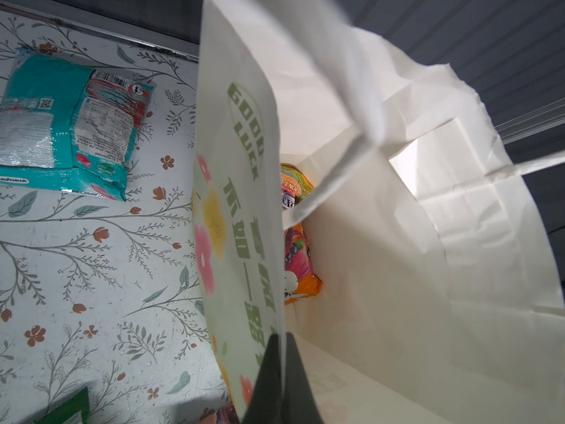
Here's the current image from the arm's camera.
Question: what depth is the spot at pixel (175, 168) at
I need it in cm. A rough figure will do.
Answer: It's about 31 cm away.

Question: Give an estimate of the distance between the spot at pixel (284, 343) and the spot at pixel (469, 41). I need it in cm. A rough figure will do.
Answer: It comes to 51 cm.

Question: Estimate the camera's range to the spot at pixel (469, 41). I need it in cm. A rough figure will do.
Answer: 37 cm or so.

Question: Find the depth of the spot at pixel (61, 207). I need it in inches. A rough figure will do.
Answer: Close to 10 in.

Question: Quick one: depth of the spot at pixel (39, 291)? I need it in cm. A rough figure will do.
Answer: Roughly 24 cm from the viewpoint.

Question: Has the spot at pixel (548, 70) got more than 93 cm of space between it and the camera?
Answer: No.

